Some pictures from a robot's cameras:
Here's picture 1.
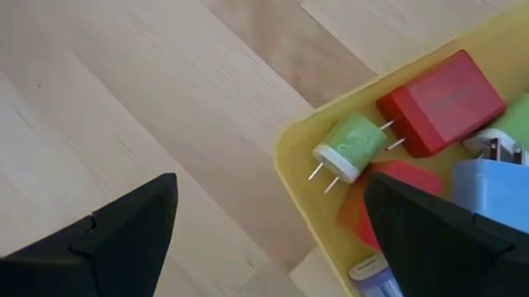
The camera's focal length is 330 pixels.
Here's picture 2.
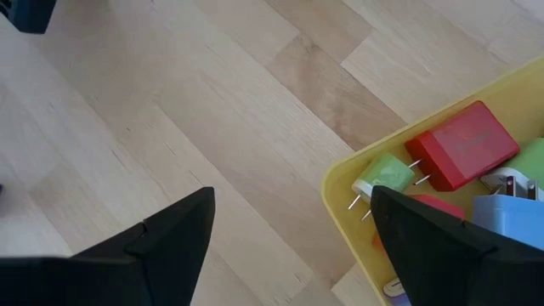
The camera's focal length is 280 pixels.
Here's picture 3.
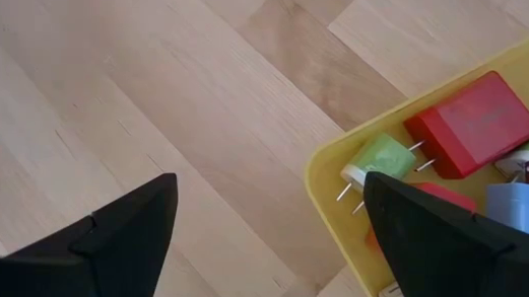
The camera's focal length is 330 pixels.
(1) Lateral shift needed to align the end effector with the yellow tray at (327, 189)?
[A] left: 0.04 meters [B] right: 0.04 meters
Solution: B
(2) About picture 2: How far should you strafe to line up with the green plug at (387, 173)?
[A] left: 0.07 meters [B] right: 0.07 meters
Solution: B
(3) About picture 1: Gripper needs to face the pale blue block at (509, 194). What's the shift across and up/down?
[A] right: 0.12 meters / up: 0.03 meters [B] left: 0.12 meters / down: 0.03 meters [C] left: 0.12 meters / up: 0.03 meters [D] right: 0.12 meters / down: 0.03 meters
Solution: D
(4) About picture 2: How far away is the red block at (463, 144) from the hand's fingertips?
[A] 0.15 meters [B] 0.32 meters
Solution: A
